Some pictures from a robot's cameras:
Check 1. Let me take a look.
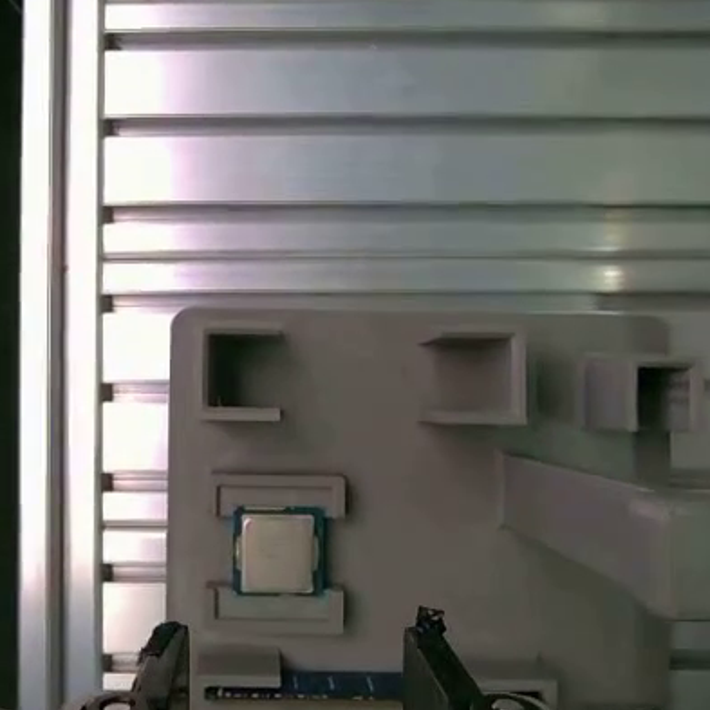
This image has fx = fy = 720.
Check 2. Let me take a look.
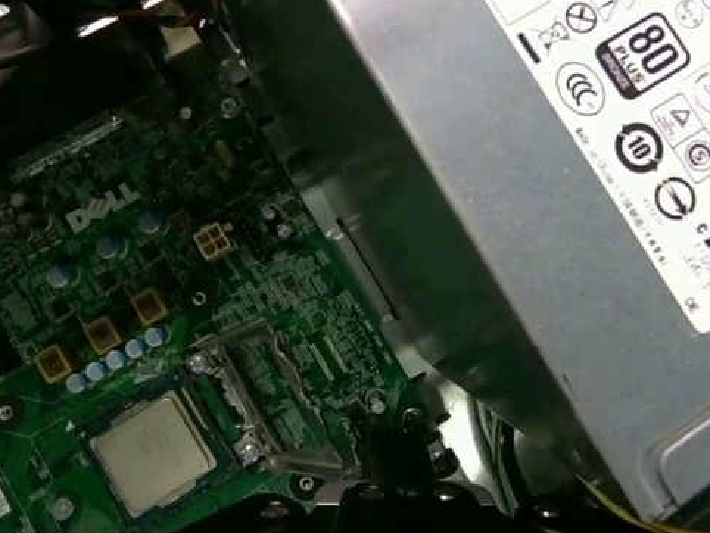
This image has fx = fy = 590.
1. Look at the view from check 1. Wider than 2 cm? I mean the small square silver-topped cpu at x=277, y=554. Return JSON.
{"answer": true}
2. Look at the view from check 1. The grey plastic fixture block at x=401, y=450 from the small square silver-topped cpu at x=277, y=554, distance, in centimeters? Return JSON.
{"answer_cm": 7.0}
